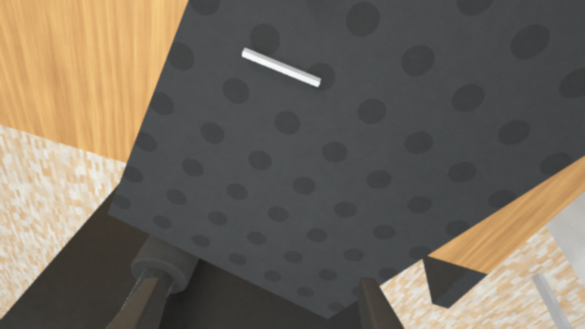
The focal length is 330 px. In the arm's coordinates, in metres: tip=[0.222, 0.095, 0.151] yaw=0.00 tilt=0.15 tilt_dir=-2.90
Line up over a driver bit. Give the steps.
Driver bit: at (281, 67)
Spot straight below the gripper: (313, 67)
Error right in the picture ≈ -0.029 m
Error up in the picture ≈ 0.002 m
Picture right, in the arm's axes = (cos(yaw), sin(yaw)) = (cos(0.00), sin(0.00)) = (1.000, 0.000)
Picture up, in the arm's axes = (-sin(yaw), cos(yaw)) = (0.000, 1.000)
Move = error right × picture right + error up × picture up = -0.029 × (1.000, 0.000) + 0.002 × (0.000, 1.000) = (-0.029, 0.002) m
Goal = tip + move = (0.222, 0.095) + (-0.029, 0.002) = (0.193, 0.097) m
Length of the move = √((-0.029)² + 0.002²) = 0.029 m
Lined up to begin with (within 0.02 m)? 0.029 ≥ 0.02, so no
